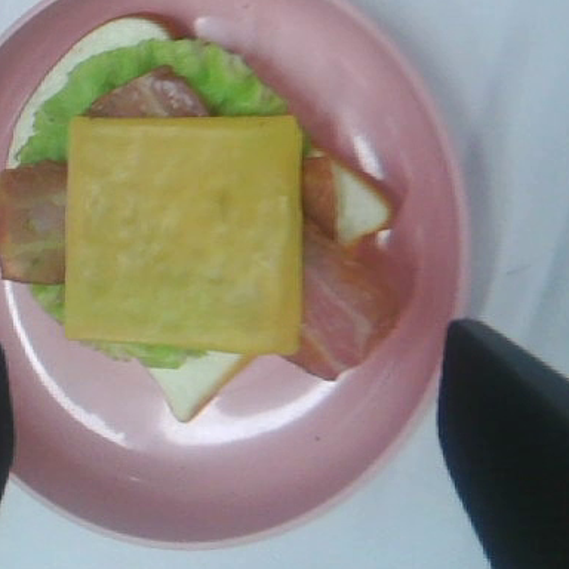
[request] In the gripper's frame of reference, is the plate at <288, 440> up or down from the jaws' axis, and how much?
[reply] In the gripper's frame, the plate sits relative to its pointing line, up or down, at 112 millimeters down.
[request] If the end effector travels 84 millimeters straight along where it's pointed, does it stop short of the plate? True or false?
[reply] true
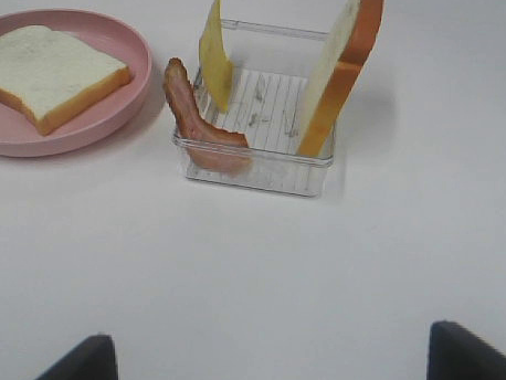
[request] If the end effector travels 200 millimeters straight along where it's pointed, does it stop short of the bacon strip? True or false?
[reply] true
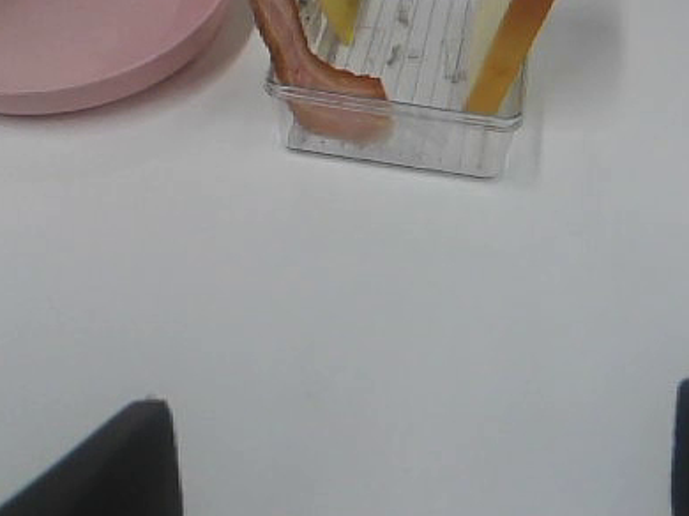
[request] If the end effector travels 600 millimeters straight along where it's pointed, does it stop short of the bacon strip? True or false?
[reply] false
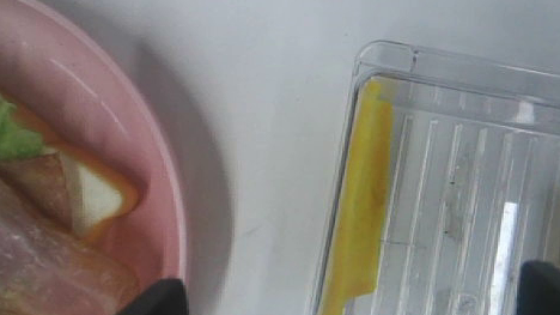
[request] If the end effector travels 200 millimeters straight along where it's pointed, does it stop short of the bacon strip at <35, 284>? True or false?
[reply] false
